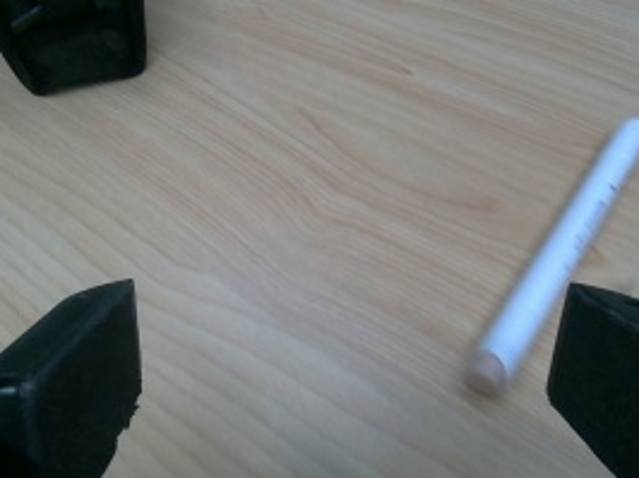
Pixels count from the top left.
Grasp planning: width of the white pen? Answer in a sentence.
A gripper closing on the white pen needs an opening of about 13 millimetres.

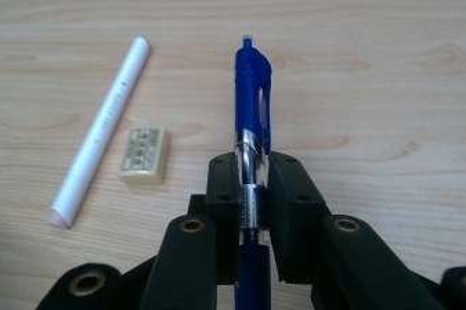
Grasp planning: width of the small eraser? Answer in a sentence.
A gripper closing on the small eraser needs an opening of about 24 millimetres.

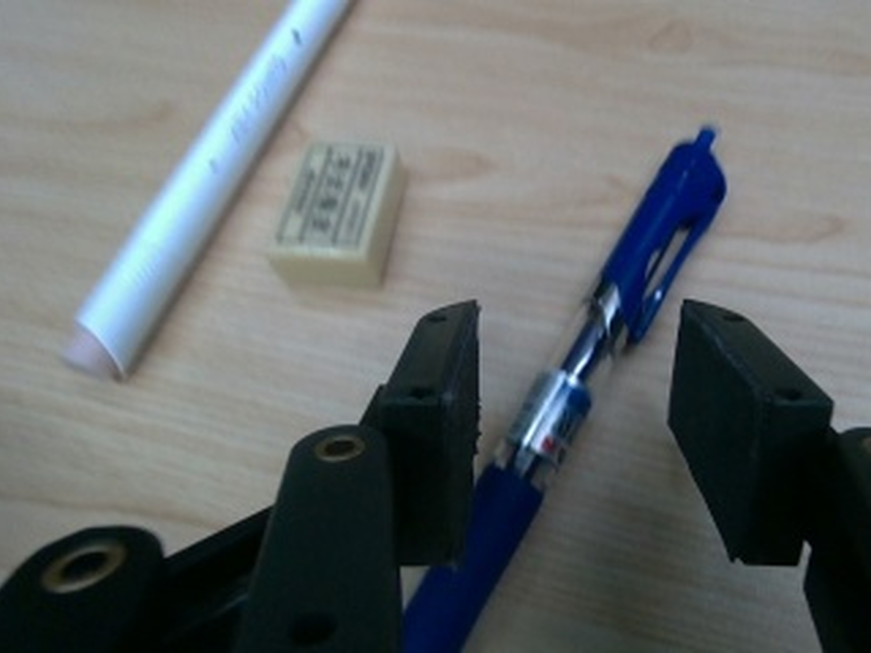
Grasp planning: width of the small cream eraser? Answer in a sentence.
A gripper closing on the small cream eraser needs an opening of about 24 millimetres.

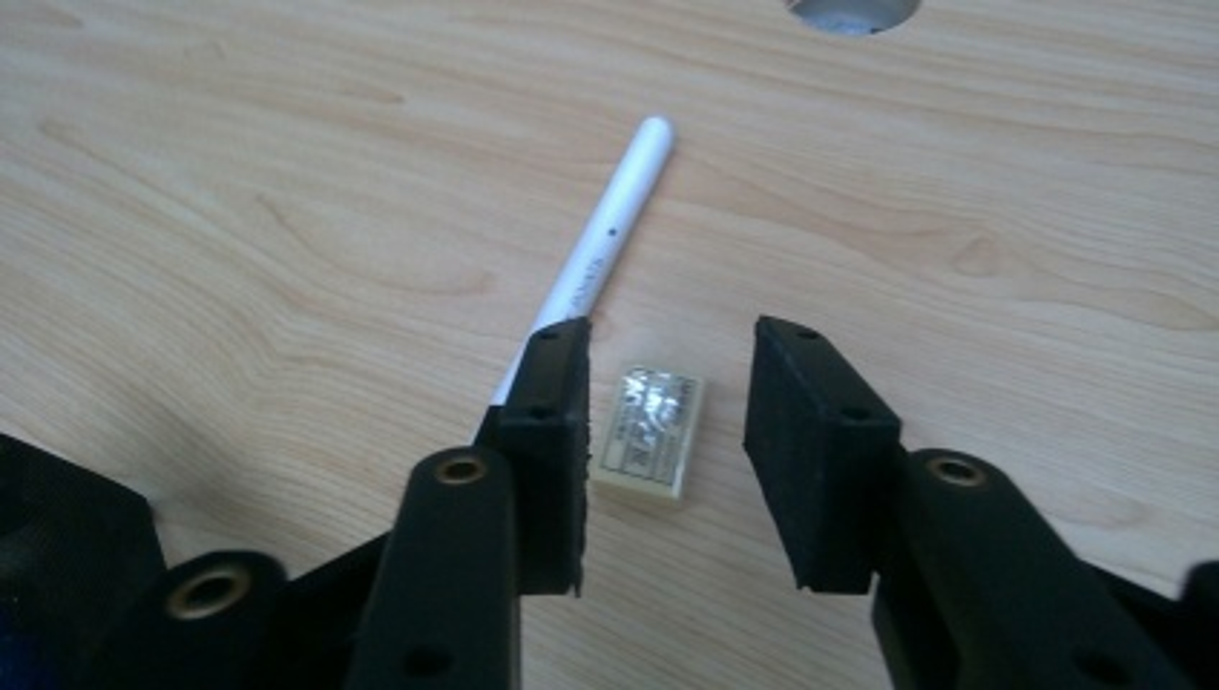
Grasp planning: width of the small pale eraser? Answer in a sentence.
A gripper closing on the small pale eraser needs an opening of about 20 millimetres.

